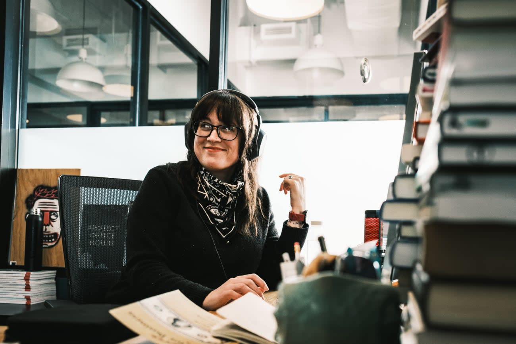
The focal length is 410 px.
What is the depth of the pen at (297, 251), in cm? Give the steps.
Edges: (296, 241), (298, 260)
True size parallel to the image plane ≈ 2.7 cm
Size in the image = √((298 − 296)² + (260 − 241)²) = 19 px
Depth = focal length × true size / size in the image = 410 × 2.7 / 19 = 58.3 cm
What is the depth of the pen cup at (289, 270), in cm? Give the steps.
Edges: (288, 260), (290, 279)
True size parallel to the image plane ≈ 2.3 cm
Size in the image = √((290 − 288)² + (279 − 260)²) = 19 px
Depth = focal length × true size / size in the image = 410 × 2.3 / 19 = 49.6 cm
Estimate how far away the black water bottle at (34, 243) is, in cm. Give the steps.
Edges: (34, 209), (33, 271)
True size parallel to the image plane ≈ 33.9 cm
Size in the image = √((34 − 33)² + (271 − 209)²) = 62 px
Depth = focal length × true size / size in the image = 410 × 33.9 / 62 = 224.2 cm
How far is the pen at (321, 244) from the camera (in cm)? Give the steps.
Edges: (320, 235), (323, 252)
True size parallel to the image plane ≈ 2.4 cm
Size in the image = √((323 − 320)² + (252 − 235)²) = 17 px
Depth = focal length × true size / size in the image = 410 × 2.4 / 17 = 57.9 cm
